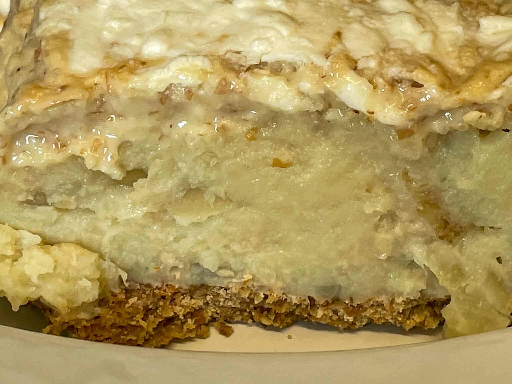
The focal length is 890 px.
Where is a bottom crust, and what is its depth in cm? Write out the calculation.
Pixel: (227, 306)
Edges: (48, 315), (448, 300)
Size in pixels = √((448 - 48)² + (315 - 300)²) = 400 px
Physical size ≈ 7.5 cm
Depth = focal length × physical size / size in pixels = 890 × 7.5 / 400 = 16.7 cm
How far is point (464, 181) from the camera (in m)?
0.152
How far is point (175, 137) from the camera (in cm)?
15.0
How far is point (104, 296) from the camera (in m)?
0.162
